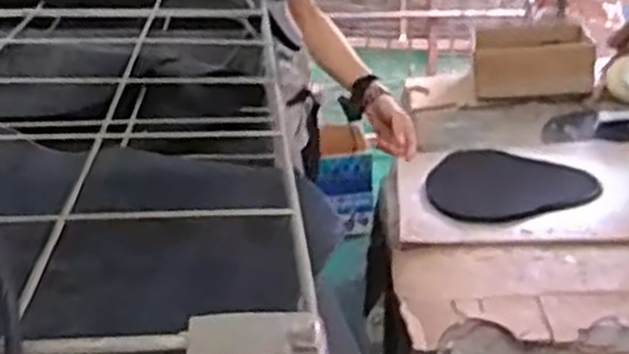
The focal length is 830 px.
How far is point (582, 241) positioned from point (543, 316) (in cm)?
28.1

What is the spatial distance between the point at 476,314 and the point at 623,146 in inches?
32.36

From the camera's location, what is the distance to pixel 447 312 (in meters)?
1.394

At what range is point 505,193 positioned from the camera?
1817 mm

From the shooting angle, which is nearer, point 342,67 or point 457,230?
point 457,230

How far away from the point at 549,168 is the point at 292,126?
60.6 centimetres

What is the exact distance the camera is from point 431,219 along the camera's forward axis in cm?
170.3

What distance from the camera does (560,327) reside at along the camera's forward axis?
51.98 inches

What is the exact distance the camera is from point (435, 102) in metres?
2.385

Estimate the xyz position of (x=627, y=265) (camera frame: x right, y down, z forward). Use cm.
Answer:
(56.8, 16.1, 147.7)

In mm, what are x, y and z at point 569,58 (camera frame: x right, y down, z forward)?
(692, -322, 2225)

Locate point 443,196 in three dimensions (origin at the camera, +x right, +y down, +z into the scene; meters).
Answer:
(0.287, 0.042, 1.830)

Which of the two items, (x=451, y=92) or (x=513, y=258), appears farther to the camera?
(x=451, y=92)

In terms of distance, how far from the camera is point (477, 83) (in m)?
2.323

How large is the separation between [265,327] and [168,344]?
2.9 centimetres

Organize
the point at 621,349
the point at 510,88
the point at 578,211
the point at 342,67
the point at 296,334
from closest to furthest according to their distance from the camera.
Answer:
the point at 296,334 → the point at 621,349 → the point at 578,211 → the point at 342,67 → the point at 510,88

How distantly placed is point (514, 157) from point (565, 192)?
189mm

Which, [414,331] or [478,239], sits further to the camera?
[478,239]

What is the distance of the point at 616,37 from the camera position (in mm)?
2380

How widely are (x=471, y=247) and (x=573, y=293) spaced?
0.755 ft

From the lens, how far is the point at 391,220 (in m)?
1.744

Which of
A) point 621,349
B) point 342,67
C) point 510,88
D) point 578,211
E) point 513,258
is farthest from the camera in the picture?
point 510,88

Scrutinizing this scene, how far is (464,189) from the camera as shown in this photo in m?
1.848
